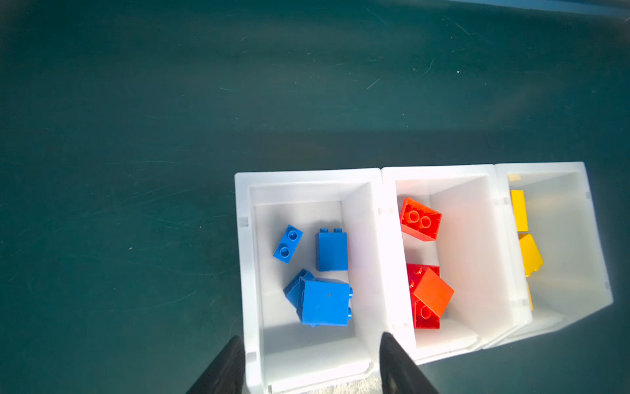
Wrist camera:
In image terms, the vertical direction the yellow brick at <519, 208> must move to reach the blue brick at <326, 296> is down.
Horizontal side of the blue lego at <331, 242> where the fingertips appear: left
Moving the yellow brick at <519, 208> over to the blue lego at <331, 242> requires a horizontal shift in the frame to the left.
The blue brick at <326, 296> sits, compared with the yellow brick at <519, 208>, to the left in the photo.
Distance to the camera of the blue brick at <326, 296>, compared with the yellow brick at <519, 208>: closer.
